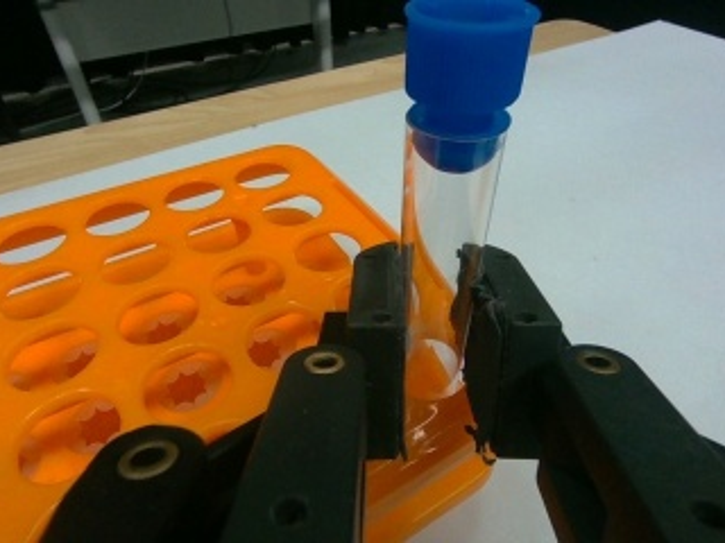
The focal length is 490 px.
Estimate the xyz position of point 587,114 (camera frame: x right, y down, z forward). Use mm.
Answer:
(142, -99, 301)

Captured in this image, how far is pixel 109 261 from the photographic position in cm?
13.3

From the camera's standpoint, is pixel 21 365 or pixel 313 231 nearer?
pixel 21 365

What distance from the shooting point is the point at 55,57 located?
1.733m

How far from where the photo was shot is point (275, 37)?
202.0 cm

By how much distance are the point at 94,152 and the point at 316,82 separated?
16.7 centimetres

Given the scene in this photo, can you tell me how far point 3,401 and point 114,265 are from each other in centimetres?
4.2

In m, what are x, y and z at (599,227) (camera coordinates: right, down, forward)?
(0.108, -0.020, 0.218)

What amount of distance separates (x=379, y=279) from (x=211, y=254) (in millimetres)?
65

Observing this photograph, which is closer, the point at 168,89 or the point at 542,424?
the point at 542,424

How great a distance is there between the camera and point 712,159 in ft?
0.858

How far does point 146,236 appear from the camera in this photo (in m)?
0.139

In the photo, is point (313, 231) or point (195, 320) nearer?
point (195, 320)

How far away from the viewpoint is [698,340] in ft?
0.558

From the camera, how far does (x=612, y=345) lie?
6.65 inches

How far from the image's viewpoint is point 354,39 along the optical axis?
7.179 feet

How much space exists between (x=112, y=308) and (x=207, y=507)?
74mm
